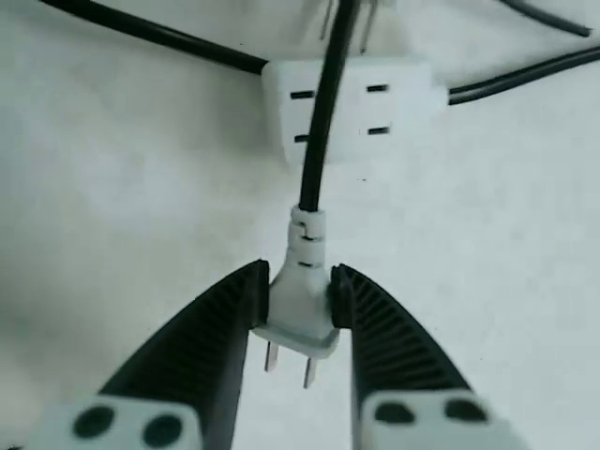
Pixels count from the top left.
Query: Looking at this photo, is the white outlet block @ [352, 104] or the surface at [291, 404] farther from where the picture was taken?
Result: the surface at [291, 404]
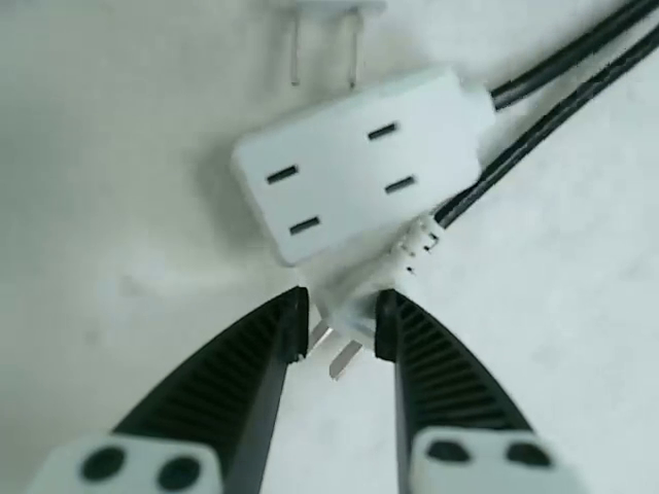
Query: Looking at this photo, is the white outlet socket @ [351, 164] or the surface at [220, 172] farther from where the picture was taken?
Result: the surface at [220, 172]
